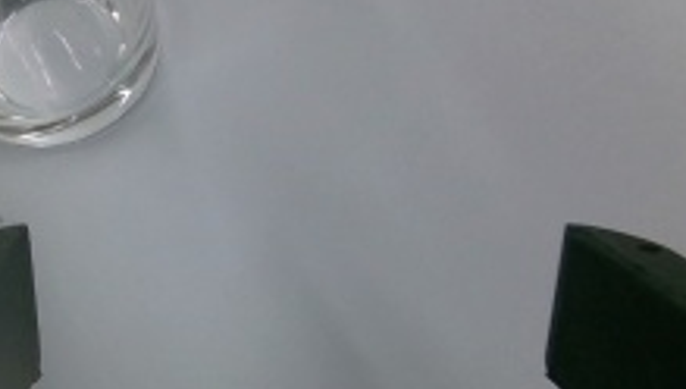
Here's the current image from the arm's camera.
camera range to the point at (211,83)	196 mm
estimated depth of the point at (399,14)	210 mm
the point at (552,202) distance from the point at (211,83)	100 mm
